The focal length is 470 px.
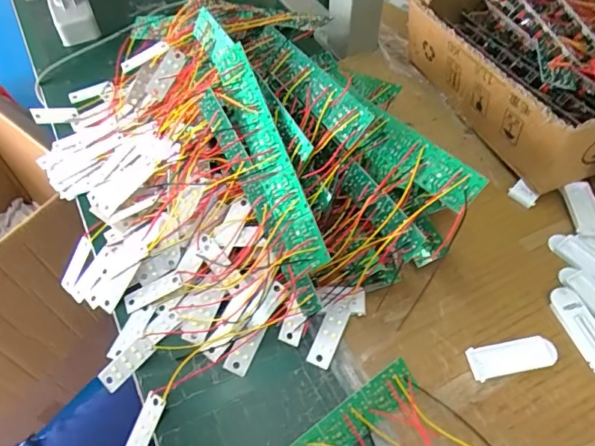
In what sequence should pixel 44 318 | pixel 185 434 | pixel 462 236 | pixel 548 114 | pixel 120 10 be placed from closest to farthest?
1. pixel 185 434
2. pixel 548 114
3. pixel 462 236
4. pixel 120 10
5. pixel 44 318

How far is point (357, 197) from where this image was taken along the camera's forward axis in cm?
32.0

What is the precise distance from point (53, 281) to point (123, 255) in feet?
1.532

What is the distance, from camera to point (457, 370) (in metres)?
0.324

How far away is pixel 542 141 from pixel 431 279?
0.130 metres

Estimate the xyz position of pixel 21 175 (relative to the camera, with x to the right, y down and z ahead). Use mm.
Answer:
(-742, -128, 1244)

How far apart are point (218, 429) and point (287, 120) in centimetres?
21.1

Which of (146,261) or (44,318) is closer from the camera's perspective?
(146,261)

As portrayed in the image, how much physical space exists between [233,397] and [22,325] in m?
0.592

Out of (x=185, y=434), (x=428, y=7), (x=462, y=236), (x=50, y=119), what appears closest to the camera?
(x=185, y=434)

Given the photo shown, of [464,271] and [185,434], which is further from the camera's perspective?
[464,271]

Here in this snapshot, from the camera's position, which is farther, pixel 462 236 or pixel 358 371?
pixel 462 236

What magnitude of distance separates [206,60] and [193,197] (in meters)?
0.122

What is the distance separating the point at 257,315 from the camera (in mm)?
336

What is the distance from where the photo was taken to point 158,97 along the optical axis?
409 millimetres

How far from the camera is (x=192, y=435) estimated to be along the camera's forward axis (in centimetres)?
30.4

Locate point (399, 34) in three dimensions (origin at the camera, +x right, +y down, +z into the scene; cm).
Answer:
(11.2, -20.8, 52.9)

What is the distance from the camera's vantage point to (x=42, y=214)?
2.424 ft

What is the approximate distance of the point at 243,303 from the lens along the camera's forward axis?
339 mm

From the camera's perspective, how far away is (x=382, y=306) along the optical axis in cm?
34.9

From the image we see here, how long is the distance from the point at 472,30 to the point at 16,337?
78.2 cm

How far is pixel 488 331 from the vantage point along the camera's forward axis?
13.26 inches

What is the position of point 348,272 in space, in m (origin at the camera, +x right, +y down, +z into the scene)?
(0.035, 0.034, 0.331)
